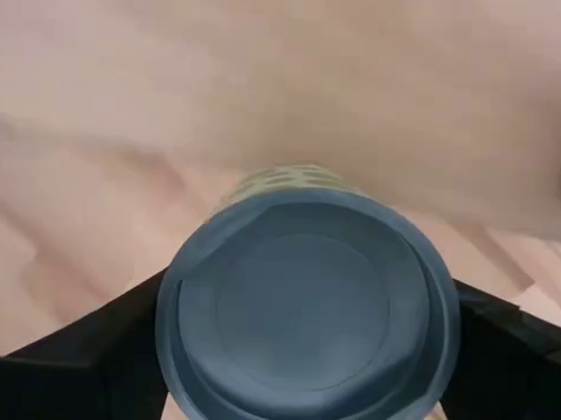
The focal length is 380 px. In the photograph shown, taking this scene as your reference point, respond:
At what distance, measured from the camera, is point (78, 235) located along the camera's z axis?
316 millimetres

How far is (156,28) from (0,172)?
179 millimetres

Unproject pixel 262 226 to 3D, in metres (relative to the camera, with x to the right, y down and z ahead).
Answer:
(-0.004, 0.004, 0.083)

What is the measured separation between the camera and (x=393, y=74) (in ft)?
0.90

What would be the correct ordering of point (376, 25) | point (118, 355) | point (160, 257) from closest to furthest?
1. point (118, 355)
2. point (376, 25)
3. point (160, 257)

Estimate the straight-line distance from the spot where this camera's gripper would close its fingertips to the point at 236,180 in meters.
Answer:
0.20

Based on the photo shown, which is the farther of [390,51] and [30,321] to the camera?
[30,321]

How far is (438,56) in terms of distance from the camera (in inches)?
10.68

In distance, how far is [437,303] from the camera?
0.288ft

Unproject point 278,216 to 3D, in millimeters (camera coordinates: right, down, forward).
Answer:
(-1, 1, 83)

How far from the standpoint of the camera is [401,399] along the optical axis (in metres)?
0.09

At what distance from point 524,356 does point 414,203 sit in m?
0.24

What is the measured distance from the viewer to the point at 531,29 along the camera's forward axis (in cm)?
26.5

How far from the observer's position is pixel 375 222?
8.6 cm

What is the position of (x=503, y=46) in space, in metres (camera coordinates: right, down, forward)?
(0.154, -0.114, 0.268)

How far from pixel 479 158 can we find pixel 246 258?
0.852ft

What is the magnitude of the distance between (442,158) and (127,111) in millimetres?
243

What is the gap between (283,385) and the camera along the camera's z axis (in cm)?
8.7

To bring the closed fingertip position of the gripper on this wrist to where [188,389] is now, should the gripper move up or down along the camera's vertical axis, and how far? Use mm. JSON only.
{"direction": "down", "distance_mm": 19}

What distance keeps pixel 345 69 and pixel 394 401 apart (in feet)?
0.78

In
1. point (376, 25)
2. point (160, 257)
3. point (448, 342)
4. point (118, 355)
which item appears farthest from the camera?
point (160, 257)

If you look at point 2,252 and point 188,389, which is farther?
point 2,252

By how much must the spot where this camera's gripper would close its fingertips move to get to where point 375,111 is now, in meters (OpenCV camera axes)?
(0.064, -0.092, 0.173)

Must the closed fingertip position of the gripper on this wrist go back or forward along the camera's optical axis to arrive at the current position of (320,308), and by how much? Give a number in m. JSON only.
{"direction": "back", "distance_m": 0.022}

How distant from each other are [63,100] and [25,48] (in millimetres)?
48

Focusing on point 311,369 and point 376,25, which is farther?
point 376,25

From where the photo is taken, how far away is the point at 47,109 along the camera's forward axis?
0.957ft
